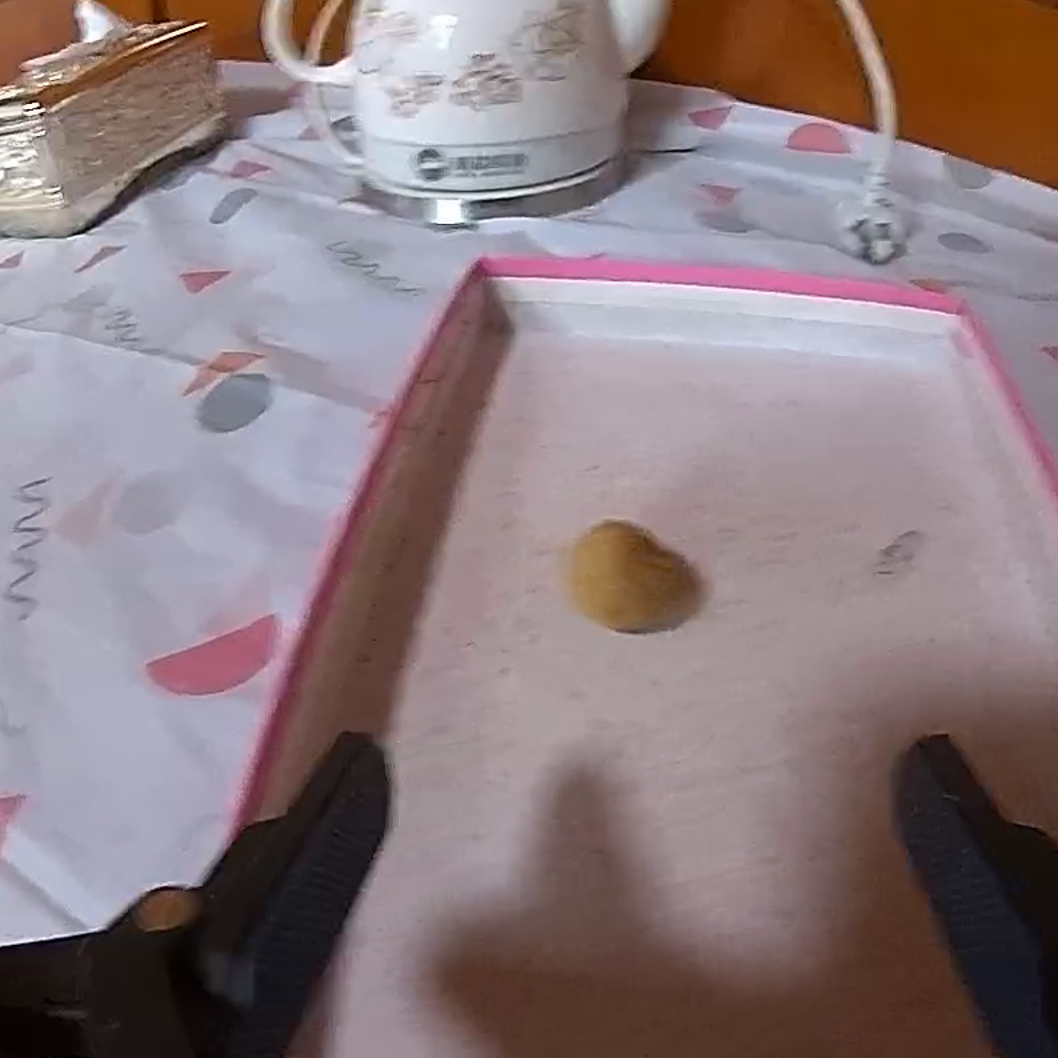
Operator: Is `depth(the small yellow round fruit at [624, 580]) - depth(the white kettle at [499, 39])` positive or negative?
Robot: Negative
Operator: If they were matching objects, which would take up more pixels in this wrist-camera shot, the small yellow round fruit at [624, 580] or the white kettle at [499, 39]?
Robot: The small yellow round fruit
